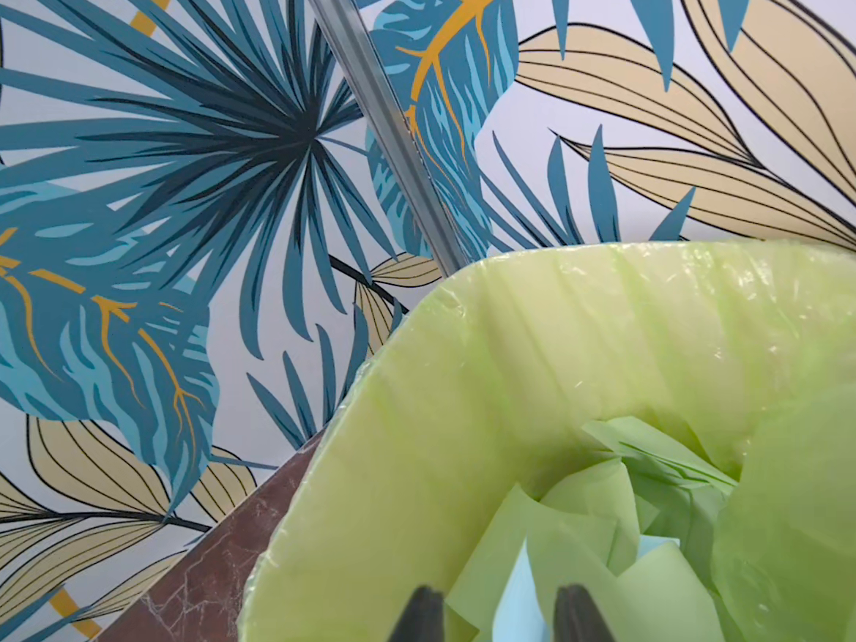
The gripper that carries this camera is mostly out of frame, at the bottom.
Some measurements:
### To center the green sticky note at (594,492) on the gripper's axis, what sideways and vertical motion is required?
right 2.3 inches and down 5.2 inches

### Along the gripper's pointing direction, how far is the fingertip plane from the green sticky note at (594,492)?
6.6 inches

